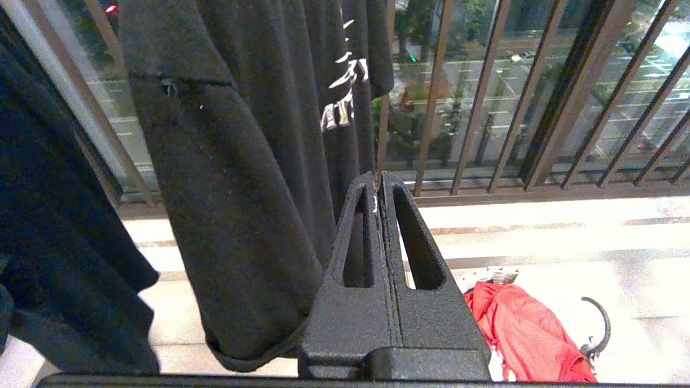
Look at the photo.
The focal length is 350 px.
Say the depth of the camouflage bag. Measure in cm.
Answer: No camouflage bag in this image.
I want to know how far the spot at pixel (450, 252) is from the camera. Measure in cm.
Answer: 137.5
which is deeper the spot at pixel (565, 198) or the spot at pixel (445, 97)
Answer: spot at pixel (565, 198)
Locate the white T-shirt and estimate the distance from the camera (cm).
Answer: Not in frame.
